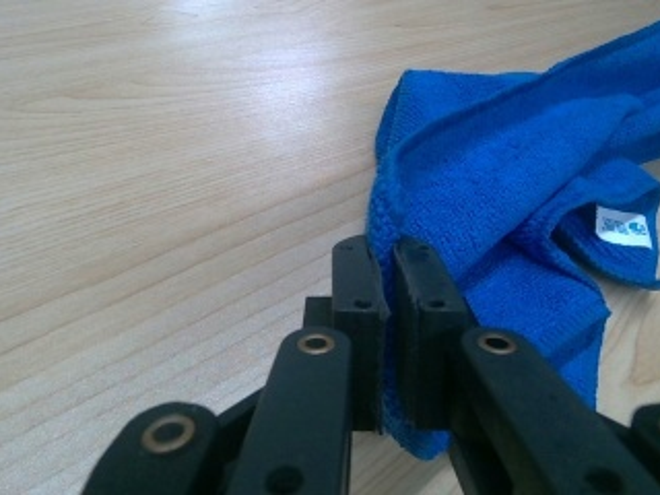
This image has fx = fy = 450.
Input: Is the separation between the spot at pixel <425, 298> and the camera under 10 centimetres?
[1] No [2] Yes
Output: [2] Yes
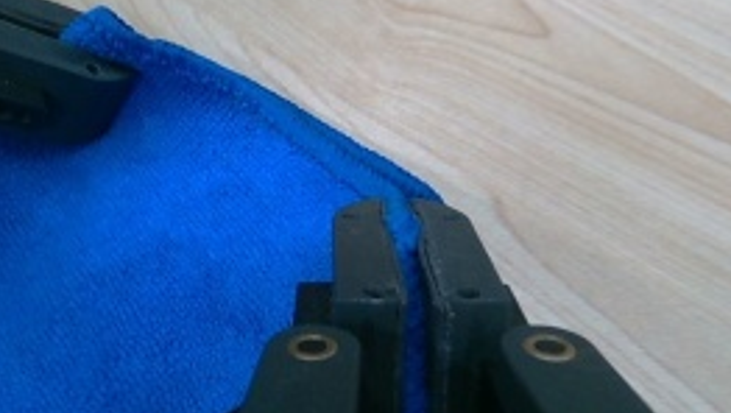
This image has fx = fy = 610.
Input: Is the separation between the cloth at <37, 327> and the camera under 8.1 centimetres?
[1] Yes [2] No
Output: [2] No
